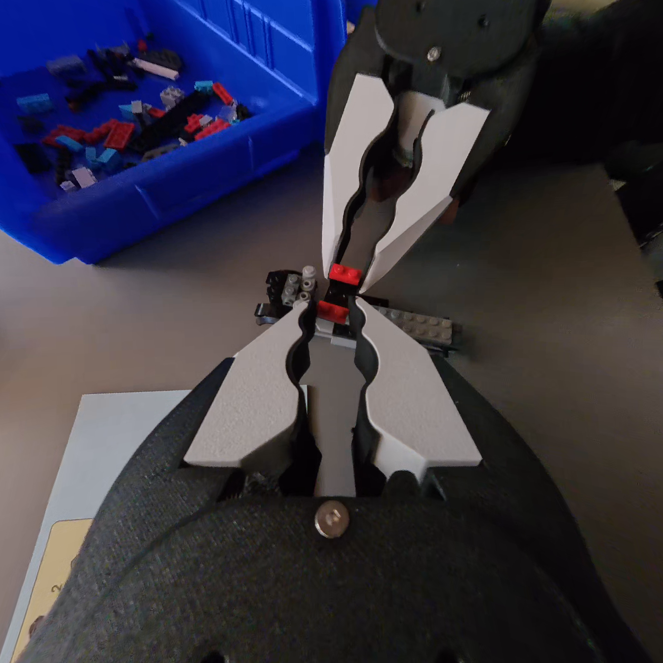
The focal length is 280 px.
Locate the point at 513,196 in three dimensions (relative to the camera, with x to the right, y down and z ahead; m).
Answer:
(0.165, -0.122, 0.252)

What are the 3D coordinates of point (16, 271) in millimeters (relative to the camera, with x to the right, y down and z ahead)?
(-212, -41, 187)

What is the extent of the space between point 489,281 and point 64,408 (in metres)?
0.285

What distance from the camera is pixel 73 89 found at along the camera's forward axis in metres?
0.270

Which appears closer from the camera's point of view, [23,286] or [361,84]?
[361,84]

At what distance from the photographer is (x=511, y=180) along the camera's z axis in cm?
26.1

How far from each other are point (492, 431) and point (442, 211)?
0.111m

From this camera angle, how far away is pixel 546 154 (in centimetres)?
26.3

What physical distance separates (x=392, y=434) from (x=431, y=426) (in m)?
0.011

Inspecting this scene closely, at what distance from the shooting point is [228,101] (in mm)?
266

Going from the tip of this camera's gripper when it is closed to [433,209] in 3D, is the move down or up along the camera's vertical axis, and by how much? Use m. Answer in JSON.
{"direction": "up", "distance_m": 0.044}

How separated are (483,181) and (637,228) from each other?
0.135 metres

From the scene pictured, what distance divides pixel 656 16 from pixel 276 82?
26.9cm

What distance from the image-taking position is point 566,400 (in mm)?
175

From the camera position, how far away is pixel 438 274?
21.0 centimetres

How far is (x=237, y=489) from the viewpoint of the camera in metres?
0.063

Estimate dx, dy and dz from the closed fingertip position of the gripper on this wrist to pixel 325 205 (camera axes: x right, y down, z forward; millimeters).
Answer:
(-4, -53, 1)

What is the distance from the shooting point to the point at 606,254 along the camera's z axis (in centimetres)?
22.9

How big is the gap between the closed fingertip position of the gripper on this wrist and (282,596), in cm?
12.4

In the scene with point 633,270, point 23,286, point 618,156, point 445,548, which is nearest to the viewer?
point 445,548

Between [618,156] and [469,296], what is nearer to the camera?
[469,296]

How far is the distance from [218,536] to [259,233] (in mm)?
204

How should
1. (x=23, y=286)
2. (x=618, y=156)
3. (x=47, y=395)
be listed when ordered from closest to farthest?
(x=47, y=395) → (x=23, y=286) → (x=618, y=156)

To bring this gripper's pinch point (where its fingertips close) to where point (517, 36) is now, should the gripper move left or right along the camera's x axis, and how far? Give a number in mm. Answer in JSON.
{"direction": "right", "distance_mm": 81}

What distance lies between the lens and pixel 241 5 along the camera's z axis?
0.656 feet

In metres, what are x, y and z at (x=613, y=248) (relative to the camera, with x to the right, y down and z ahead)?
(0.235, -0.069, 0.232)
